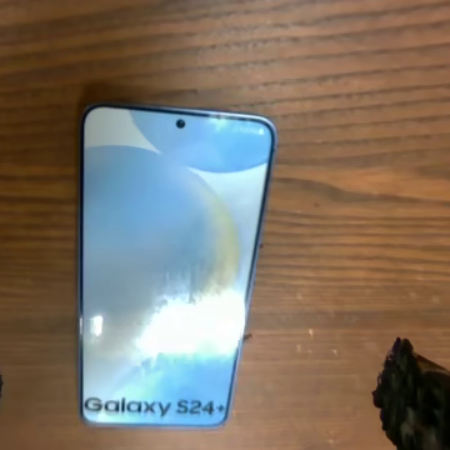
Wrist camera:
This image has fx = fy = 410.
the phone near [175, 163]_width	7 centimetres
